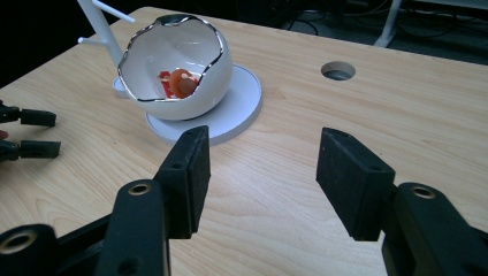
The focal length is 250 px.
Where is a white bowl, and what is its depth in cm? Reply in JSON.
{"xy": [180, 43], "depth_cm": 34.8}
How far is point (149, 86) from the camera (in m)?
0.34
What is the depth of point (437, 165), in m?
0.26
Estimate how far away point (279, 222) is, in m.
0.24
